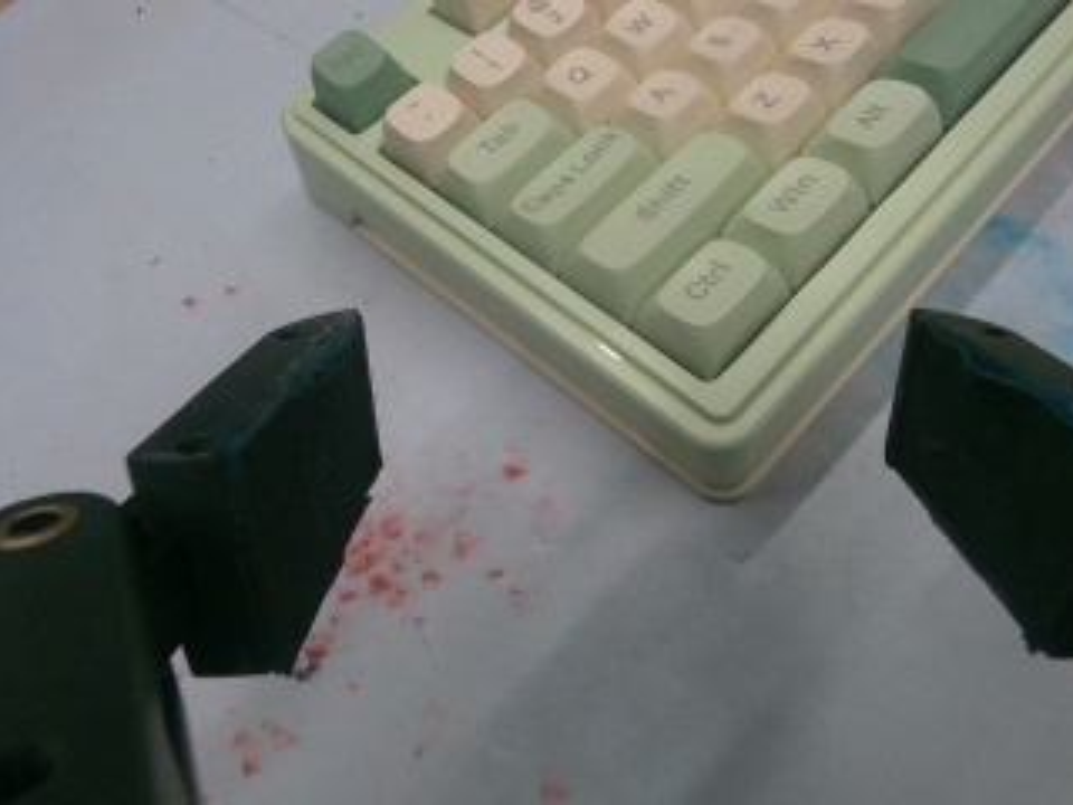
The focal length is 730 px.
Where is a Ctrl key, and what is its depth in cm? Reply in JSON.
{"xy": [722, 293], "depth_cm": 12.1}
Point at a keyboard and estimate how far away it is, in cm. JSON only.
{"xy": [682, 182], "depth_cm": 13.4}
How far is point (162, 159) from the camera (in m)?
0.228
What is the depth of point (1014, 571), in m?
0.083
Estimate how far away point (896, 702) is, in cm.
11.3
